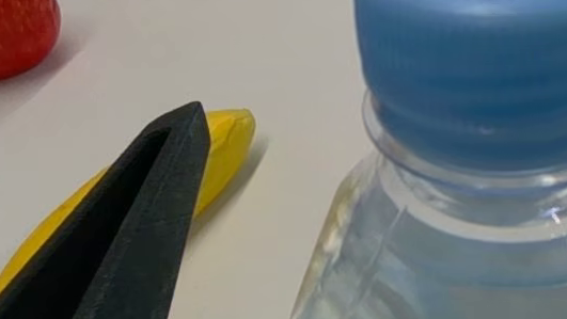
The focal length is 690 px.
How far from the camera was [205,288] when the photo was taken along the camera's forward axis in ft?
0.917

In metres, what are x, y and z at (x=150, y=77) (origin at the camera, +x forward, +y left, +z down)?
(0.425, 0.075, -0.048)

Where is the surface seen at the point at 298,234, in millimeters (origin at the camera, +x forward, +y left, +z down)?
(292, -7, 31)

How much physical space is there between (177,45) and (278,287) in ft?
0.739

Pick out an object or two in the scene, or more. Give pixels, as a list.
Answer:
- bottle [510, 272]

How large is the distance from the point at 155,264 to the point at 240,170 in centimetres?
23.6

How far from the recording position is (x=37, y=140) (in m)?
0.395

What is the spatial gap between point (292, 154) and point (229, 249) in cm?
6.3

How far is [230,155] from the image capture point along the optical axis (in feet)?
1.032

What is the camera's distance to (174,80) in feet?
1.367

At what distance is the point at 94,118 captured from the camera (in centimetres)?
40.1

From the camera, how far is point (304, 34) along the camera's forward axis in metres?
0.430

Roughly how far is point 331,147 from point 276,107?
0.167 ft

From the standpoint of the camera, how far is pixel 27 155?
38.5 centimetres

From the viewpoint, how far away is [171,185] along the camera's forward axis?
0.108 meters
